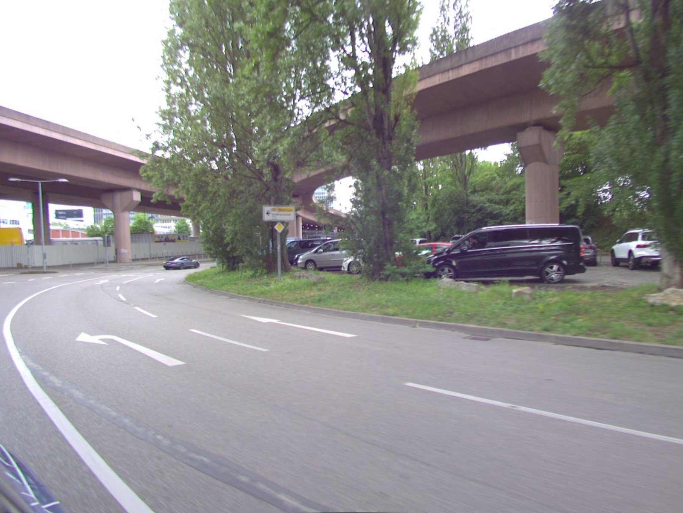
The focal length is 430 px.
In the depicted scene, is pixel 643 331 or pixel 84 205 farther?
pixel 84 205

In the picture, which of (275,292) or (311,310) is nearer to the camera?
(311,310)

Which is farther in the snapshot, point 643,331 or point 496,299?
point 496,299

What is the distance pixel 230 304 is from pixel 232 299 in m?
1.88

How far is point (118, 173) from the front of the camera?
187 ft

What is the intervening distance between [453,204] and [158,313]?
1672 inches

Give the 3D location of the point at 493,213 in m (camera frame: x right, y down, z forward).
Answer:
(15.05, -4.11, 41.60)

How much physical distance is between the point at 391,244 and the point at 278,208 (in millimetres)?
7270

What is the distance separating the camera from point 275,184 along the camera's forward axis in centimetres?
2067

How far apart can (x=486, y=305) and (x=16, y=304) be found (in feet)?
51.7

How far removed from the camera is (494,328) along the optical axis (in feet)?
27.3

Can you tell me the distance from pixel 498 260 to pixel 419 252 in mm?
2600

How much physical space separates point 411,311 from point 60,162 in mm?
52288

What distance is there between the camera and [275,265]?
22356 millimetres

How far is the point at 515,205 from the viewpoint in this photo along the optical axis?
38694 mm

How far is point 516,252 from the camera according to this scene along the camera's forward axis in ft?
45.0

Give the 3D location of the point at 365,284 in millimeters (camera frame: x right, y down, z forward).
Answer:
(853, 935, 14838)

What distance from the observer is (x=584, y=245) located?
1321cm

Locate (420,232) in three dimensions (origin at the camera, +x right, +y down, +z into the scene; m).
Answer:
(2.70, -0.77, 14.36)

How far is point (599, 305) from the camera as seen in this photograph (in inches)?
360

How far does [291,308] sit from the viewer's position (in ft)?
43.7

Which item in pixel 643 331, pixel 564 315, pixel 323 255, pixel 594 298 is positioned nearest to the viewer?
pixel 643 331

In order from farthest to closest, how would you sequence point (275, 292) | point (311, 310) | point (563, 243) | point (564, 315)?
point (275, 292), point (563, 243), point (311, 310), point (564, 315)
